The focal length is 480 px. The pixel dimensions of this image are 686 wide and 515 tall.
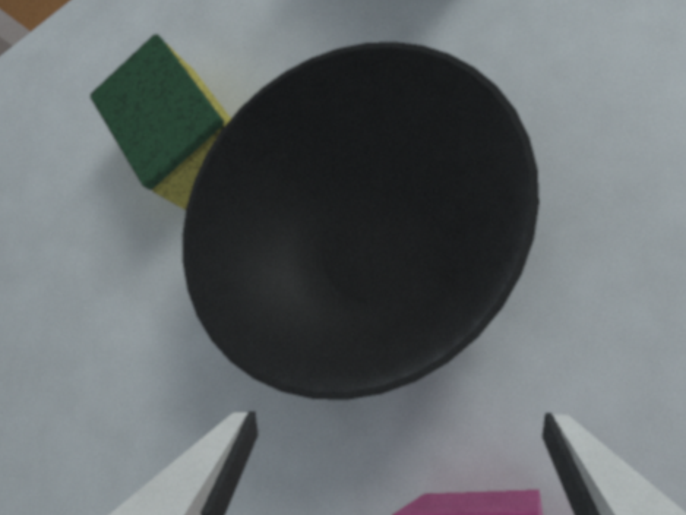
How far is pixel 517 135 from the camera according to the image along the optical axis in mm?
182

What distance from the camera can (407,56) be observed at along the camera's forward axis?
0.703ft

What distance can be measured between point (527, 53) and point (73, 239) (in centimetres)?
29.6

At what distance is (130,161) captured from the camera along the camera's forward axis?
11.04 inches

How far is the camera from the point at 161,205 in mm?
312

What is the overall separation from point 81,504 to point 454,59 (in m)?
0.29

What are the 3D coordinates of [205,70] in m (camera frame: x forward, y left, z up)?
(0.332, 0.088, 0.121)

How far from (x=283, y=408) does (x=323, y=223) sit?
0.10 metres

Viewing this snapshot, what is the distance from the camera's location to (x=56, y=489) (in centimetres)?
27.8

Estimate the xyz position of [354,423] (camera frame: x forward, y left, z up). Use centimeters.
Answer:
(22.4, -0.6, -7.8)

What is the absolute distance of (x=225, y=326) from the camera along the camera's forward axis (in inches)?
8.42

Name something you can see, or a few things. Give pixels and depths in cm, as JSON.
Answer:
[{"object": "sponge", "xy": [161, 117], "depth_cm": 28.2}, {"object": "bowl", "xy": [360, 221], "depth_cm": 25.0}]

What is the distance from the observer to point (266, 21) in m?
0.33

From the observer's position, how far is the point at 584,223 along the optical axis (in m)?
0.21
